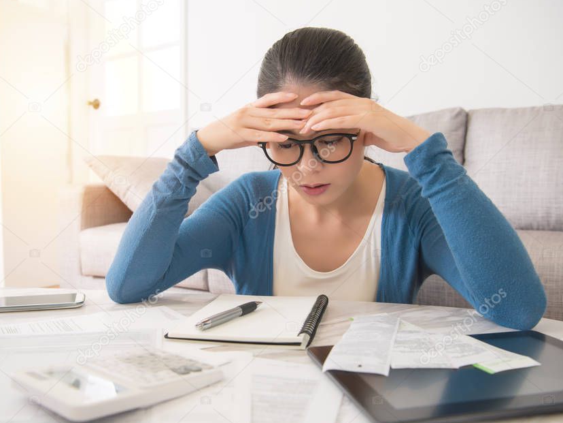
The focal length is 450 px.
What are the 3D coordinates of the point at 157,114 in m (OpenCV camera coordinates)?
(-0.86, -0.67, 3.12)

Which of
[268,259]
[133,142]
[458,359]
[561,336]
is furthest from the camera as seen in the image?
[133,142]

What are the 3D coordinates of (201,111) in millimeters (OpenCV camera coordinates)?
(-515, -643, 2908)

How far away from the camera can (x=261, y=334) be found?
58 cm

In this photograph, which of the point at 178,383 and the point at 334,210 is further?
the point at 334,210

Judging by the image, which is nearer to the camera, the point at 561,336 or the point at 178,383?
the point at 178,383

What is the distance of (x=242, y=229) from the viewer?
3.42 feet

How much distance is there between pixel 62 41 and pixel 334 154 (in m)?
3.14

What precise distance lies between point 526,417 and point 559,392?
6cm

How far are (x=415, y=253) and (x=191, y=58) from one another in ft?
8.06

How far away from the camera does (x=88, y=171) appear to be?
138 inches

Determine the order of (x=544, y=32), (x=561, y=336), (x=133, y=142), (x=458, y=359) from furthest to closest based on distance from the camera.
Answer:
(x=133, y=142), (x=544, y=32), (x=561, y=336), (x=458, y=359)

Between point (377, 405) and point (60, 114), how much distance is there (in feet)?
11.3

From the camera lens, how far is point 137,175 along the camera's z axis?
1.96 m

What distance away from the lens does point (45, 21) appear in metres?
3.09

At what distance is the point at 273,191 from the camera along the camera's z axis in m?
1.06

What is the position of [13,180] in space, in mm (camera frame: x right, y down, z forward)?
(-1747, -200, 2875)

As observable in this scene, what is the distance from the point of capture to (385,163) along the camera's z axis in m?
1.84

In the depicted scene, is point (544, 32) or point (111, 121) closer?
point (544, 32)

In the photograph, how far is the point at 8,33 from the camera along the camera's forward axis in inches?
111

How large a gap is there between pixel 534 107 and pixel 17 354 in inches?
74.2

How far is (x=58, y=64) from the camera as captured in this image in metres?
3.21

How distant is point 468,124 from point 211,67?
1.65m
